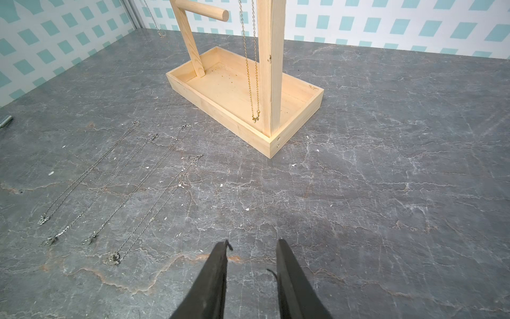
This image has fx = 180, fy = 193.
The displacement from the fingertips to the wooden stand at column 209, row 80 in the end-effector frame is 4.1 in to the left, 1.7 in up and 15.8 in forward.
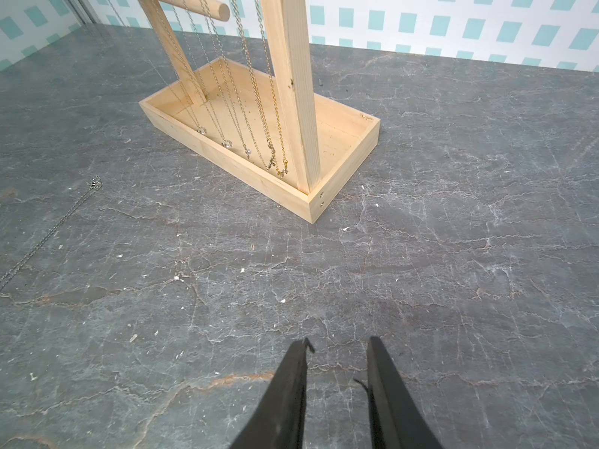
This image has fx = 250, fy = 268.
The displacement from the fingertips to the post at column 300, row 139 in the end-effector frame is 1.3 in to the left, 1.9 in up and 6.3 in forward.
